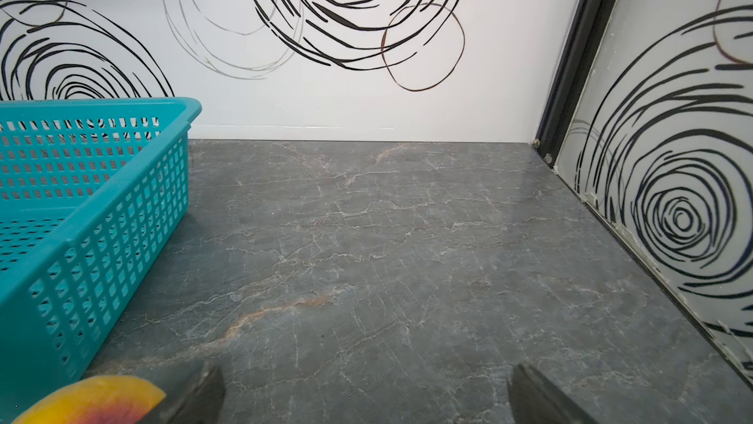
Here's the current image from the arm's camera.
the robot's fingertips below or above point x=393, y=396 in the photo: Above
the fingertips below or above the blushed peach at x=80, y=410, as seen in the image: Above
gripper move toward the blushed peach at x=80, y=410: Left: 114 millimetres; down: 42 millimetres; forward: 4 millimetres
